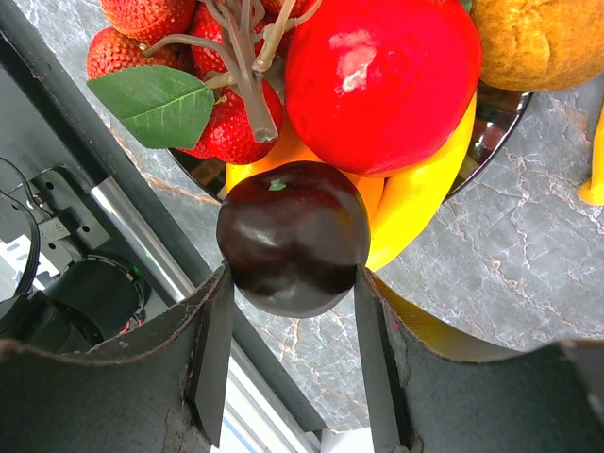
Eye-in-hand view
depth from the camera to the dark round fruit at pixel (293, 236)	130 mm
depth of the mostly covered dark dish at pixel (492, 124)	202 mm
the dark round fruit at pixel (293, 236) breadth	58 mm
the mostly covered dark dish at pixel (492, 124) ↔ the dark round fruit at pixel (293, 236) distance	143 mm
